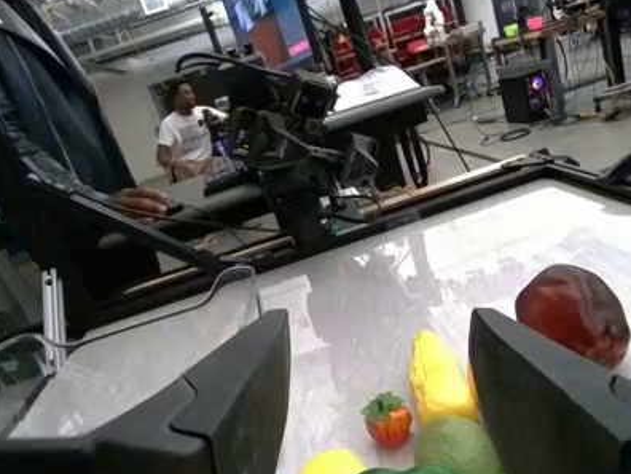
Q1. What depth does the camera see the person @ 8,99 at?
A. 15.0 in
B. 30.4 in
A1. B. 30.4 in

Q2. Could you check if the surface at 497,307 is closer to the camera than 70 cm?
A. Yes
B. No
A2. A. Yes

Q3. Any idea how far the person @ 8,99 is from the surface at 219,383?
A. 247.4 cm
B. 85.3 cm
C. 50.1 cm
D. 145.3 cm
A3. B. 85.3 cm

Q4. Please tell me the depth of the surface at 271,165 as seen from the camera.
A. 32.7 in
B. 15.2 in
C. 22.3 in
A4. C. 22.3 in

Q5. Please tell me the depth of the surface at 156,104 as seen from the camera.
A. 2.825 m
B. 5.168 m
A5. B. 5.168 m

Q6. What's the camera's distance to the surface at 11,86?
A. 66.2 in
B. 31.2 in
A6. B. 31.2 in

